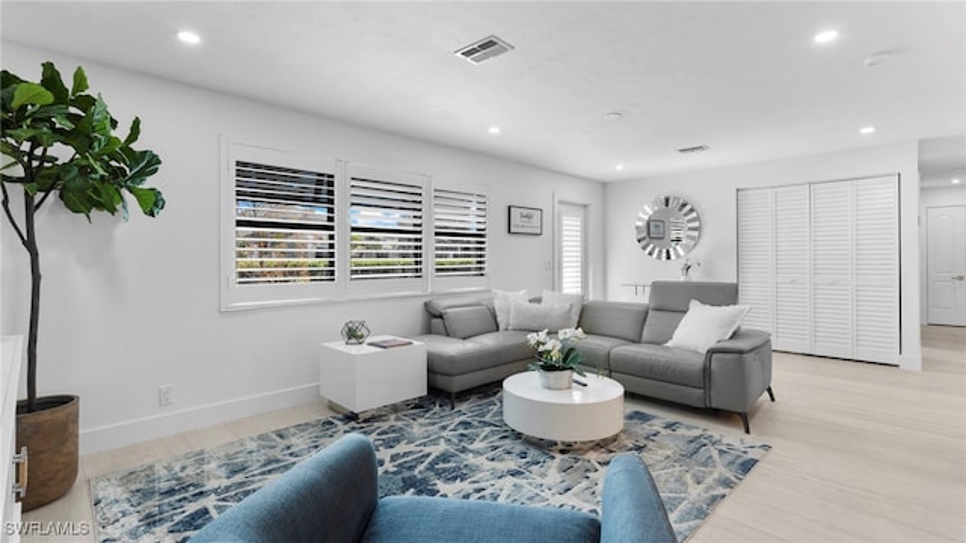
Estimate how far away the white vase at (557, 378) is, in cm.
301.2
